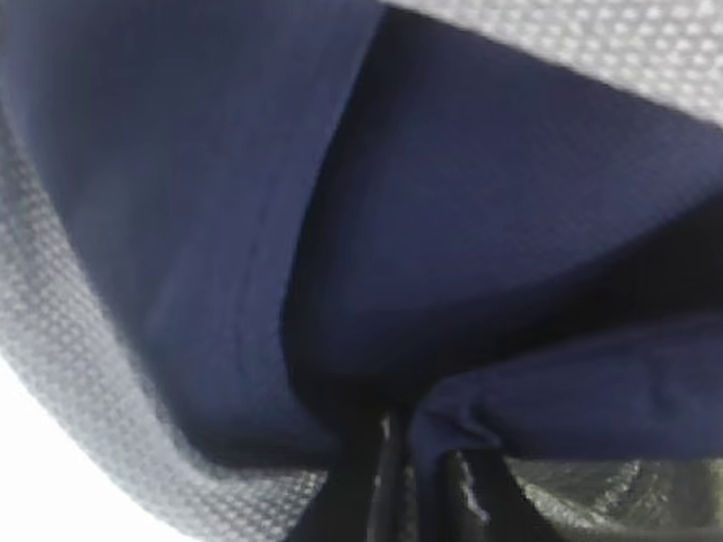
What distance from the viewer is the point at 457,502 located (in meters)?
0.091

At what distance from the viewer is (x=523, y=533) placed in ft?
0.276

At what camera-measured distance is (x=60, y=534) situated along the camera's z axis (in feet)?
0.738

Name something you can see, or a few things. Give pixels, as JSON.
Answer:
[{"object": "grey handle", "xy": [30, 326]}]

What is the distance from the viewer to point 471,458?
0.101 m

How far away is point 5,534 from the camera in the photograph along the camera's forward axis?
218mm

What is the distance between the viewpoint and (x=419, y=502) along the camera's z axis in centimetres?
10.1
